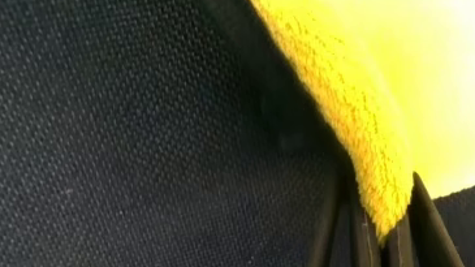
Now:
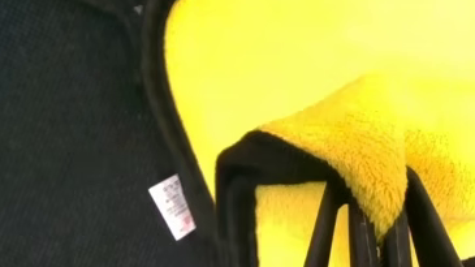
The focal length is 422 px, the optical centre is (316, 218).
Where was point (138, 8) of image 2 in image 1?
out of view
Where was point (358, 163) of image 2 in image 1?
moved
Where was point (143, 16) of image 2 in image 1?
out of view
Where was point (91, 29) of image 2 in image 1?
out of view
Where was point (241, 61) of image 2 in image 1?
out of view
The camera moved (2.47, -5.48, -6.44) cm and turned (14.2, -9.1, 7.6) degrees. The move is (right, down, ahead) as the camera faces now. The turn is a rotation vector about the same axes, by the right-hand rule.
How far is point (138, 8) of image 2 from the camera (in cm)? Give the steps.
Match in image 1: out of view, so can't triangulate
Estimated depth ~ 16.5 cm
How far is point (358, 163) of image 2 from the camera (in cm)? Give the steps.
Match in image 1: it moved, so can't triangulate
Estimated depth ~ 10.9 cm
